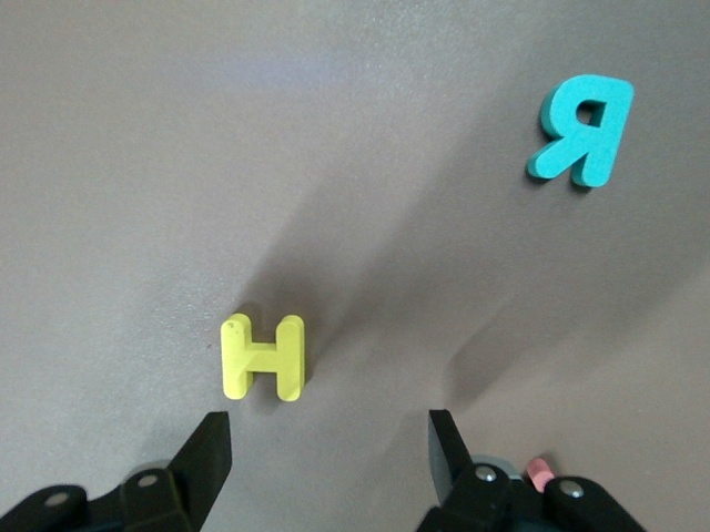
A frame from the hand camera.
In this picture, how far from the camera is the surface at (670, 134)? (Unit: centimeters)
14.6 cm
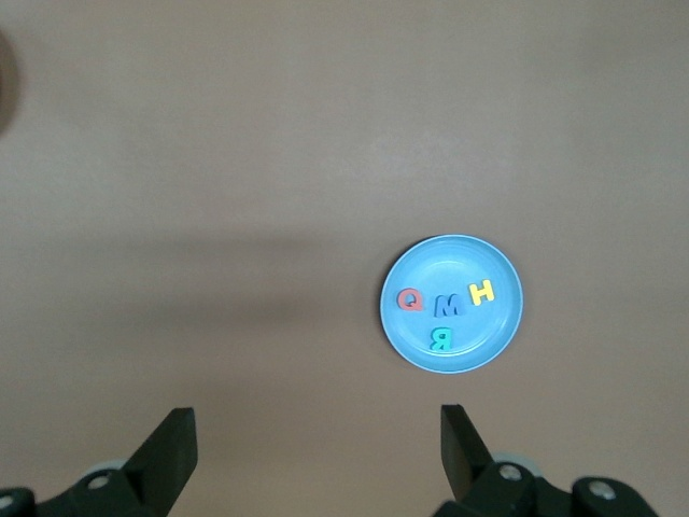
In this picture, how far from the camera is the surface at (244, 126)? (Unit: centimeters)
56.1 cm
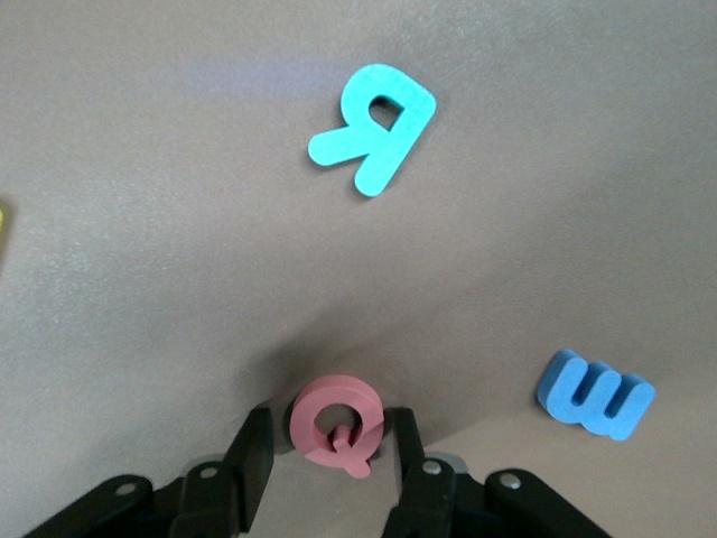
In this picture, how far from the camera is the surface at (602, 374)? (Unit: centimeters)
14.8 cm
